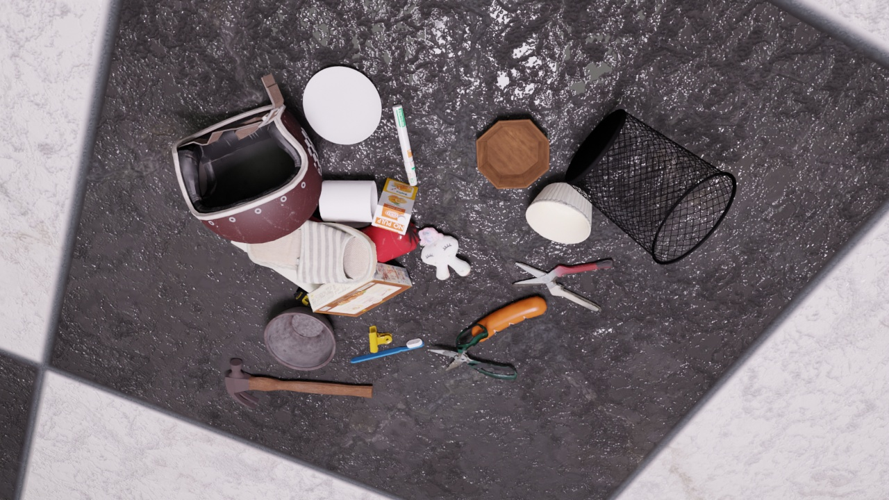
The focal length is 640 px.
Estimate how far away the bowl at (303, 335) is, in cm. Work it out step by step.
Edges: (263, 338), (335, 338)
Real span ≈ 14.7 cm
Span in pixels = 335 - 263 = 72 px
Depth = focal length · real span / span in pixels = 640 · 14.7 / 72 = 130.7 cm
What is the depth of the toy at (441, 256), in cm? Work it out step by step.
Edges: (423, 228), (448, 278)
Real span ≈ 10.6 cm
Span in pixels = √((448 - 423)² + (278 - 228)²) = 56 px
Depth = focal length · real span / span in pixels = 640 · 10.6 / 56 = 121.1 cm
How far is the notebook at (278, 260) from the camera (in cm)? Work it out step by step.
Edges: (231, 243), (301, 228)
Real span ≈ 13.5 cm
Span in pixels = √((301 - 231)² + (243 - 228)²) = 72 px
Depth = focal length · real span / span in pixels = 640 · 13.5 / 72 = 120.0 cm
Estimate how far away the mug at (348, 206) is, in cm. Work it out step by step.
Edges: (318, 203), (377, 203)
Real span ≈ 10.7 cm
Span in pixels = 377 - 318 = 59 px
Depth = focal length · real span / span in pixels = 640 · 10.7 / 59 = 116.1 cm
